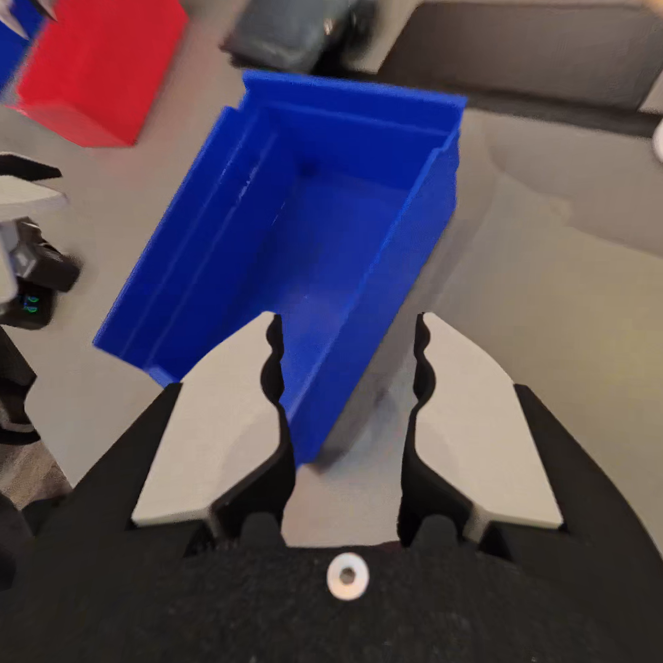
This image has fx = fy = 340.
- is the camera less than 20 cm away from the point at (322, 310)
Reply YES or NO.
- NO.
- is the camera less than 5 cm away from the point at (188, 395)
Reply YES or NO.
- NO.
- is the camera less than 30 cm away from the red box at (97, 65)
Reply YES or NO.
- NO.
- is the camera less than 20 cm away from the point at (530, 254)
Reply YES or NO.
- NO.
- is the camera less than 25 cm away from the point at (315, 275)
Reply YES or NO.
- NO.
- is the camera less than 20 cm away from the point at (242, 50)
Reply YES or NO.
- NO.
